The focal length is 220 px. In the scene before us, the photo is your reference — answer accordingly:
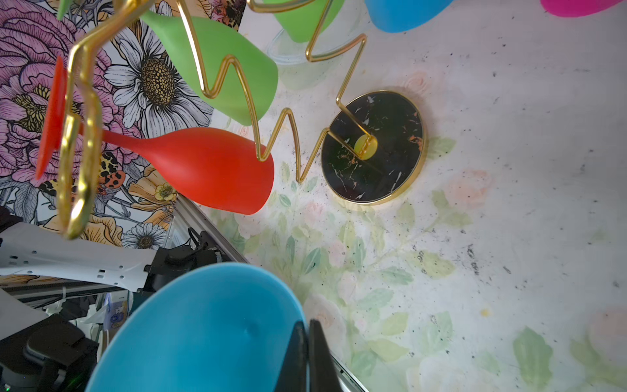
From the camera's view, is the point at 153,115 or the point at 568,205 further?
the point at 153,115

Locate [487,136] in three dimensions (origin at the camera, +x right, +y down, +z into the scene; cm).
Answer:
(20.6, -7.7, 25.0)

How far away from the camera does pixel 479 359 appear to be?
0.235 meters

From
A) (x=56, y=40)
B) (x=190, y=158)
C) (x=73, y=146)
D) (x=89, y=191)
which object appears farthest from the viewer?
(x=56, y=40)

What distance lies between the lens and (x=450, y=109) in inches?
10.85

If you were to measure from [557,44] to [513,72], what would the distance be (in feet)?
0.120

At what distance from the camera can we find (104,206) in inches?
23.60

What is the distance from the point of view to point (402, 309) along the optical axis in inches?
11.21

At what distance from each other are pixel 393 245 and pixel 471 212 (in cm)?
9.6

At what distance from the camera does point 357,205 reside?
0.338 metres

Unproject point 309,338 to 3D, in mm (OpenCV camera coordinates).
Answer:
(1, 45, 81)

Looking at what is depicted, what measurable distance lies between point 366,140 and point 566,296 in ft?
0.831

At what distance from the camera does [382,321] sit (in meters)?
0.299

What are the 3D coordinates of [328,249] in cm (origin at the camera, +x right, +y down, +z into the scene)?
(3.5, 6.5, 36.1)

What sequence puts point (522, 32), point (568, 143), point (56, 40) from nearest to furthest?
1. point (568, 143)
2. point (522, 32)
3. point (56, 40)

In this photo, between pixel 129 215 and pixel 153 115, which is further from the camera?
pixel 129 215

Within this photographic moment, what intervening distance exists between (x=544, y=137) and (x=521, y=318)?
0.173m

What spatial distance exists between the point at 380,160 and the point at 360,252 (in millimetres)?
127

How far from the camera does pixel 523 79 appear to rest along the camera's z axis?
237 mm

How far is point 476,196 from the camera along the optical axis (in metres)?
0.251

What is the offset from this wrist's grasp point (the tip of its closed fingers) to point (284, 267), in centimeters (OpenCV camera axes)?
(-4.1, 5.4, 31.9)

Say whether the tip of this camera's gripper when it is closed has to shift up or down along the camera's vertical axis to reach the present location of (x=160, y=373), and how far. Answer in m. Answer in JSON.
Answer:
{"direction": "down", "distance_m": 0.021}

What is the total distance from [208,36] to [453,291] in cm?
36.5

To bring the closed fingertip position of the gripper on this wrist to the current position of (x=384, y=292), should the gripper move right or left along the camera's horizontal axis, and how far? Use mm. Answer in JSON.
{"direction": "right", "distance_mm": 106}

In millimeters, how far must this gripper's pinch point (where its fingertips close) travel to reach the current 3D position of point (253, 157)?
172

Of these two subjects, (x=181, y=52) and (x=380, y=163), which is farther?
(x=380, y=163)

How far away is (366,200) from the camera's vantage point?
30.8cm
